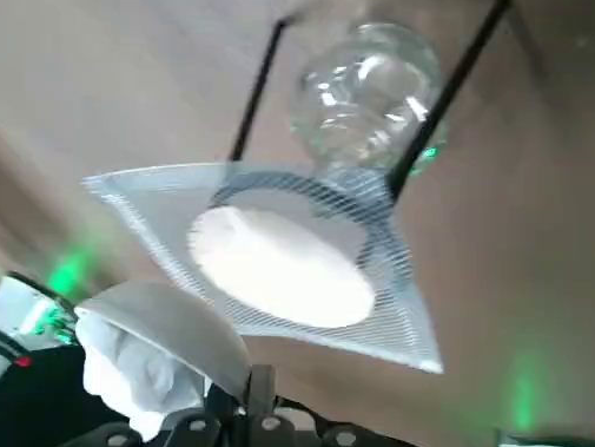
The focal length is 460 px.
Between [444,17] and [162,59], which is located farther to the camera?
[162,59]

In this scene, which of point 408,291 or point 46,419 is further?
point 46,419

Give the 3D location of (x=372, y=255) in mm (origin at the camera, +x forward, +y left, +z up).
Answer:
(160, -26, -11)

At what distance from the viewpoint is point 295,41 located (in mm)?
252

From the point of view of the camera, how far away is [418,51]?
0.714 feet

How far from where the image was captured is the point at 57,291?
36.05 inches

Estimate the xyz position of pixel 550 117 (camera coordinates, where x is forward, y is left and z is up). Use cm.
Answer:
(23.2, -12.5, 5.3)

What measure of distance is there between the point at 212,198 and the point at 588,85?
0.178 meters

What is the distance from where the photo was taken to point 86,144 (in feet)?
1.375

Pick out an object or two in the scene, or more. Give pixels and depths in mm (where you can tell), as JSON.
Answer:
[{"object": "crucible", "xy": [183, 315], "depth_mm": 140}, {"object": "modeling clay sample", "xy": [136, 380], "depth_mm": 141}, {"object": "square mesh plate", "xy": [151, 192]}, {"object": "glass vessel", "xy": [365, 94]}]

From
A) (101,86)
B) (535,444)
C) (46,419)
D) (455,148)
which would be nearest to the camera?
(455,148)

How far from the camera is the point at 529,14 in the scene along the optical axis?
0.200 m

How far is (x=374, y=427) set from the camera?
0.776 meters

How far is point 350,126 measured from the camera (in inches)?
8.49

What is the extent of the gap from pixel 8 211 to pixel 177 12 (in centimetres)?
53.7

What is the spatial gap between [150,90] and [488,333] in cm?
34.5

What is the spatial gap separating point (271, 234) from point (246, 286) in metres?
0.048

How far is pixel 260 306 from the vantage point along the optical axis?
0.725 ft
